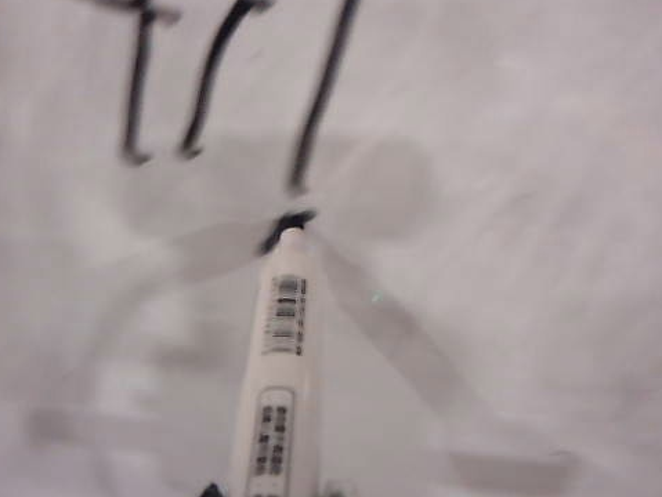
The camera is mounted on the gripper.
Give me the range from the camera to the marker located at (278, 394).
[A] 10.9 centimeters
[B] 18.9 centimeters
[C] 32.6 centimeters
A
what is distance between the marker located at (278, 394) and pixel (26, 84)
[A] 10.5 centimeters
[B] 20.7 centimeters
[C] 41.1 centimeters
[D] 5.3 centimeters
A
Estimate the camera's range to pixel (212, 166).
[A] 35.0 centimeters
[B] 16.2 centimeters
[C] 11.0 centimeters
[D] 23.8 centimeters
B
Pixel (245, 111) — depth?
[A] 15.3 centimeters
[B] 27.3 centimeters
A
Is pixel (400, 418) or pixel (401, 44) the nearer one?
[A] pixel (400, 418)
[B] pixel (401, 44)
B
